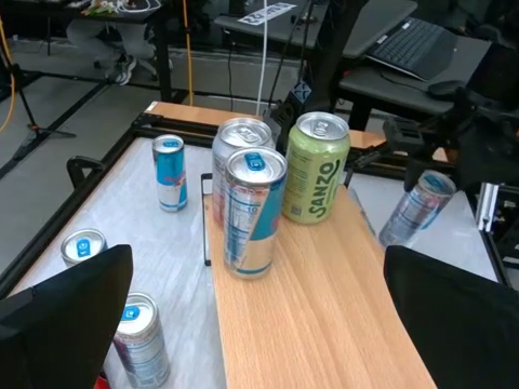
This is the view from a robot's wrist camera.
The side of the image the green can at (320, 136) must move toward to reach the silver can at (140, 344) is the left.
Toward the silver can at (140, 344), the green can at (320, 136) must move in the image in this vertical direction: down.
